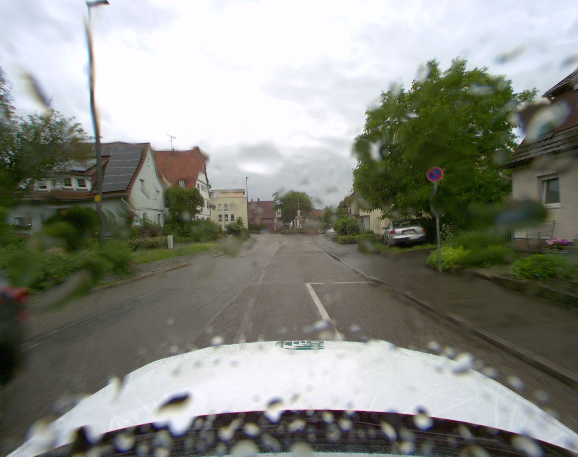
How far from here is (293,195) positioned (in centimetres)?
6485

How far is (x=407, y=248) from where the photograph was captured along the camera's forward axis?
1383 cm

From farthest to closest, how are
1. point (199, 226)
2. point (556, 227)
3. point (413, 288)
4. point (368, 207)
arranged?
point (199, 226) → point (368, 207) → point (556, 227) → point (413, 288)

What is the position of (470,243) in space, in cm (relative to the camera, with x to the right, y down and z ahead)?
(536, 45, 876)

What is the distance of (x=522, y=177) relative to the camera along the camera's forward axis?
9.98 m

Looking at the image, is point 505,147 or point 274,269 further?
point 505,147

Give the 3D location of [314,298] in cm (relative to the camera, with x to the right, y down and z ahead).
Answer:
(56, 153, 669)

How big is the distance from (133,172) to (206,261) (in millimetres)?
12523

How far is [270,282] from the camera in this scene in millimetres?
8769

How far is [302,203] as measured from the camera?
60.3 m

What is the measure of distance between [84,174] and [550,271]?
1012 inches

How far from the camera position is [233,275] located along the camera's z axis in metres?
10.3

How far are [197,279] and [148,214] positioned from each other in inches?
719

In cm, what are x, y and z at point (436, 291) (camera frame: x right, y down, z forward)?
(316, 134, 642)

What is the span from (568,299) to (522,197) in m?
6.56

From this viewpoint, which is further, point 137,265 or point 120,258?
point 137,265

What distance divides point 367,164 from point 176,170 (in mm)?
33477

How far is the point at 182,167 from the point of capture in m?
41.7

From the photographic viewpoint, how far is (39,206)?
21.6 metres

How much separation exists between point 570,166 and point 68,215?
24.9 metres

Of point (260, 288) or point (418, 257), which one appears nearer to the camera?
point (260, 288)

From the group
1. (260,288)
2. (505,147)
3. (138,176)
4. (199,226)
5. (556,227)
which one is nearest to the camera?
(260,288)

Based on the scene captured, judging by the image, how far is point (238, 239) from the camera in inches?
1311
